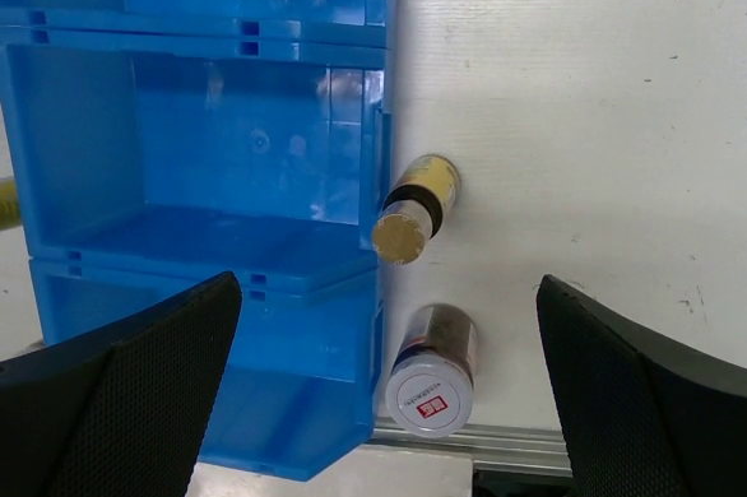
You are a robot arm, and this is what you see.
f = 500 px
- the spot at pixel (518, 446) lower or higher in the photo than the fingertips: lower
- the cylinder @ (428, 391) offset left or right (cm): 2 right
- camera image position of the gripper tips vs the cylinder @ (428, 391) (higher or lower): higher
